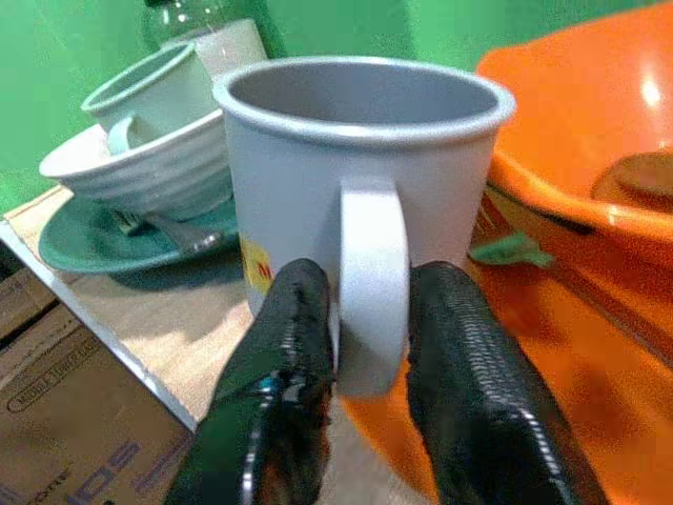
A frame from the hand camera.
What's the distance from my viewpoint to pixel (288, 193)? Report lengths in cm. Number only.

10.6

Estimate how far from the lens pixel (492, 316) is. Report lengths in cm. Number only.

7.0

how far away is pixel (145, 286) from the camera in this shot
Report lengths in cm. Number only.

23.9

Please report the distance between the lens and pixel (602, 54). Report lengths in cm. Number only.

18.5

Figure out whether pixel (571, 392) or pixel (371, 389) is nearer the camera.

pixel (371, 389)

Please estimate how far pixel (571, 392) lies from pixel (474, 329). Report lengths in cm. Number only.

8.5

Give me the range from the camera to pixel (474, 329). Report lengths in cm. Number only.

6.6

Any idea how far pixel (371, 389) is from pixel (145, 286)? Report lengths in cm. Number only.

19.1

